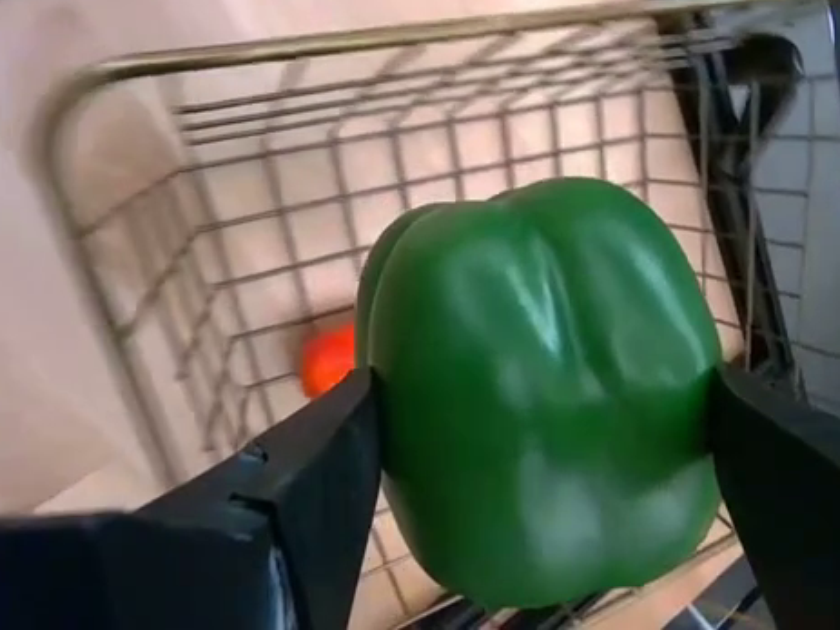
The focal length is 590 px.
Shifting the carrot near column 327, row 356 which way, right or left in the camera view, would widen the horizontal gap between it and the green pepper near column 537, row 385?
A: right
B: left

B: left

Scanning the image from left to right, is the green pepper near column 537, row 385 passed before the carrot near column 327, row 356?
A: yes
B: no

B: no

Rebuilding this photo as paper cutout layers, should the carrot near column 327, row 356 be placed in front of the green pepper near column 537, row 385?
A: no
B: yes

A: no

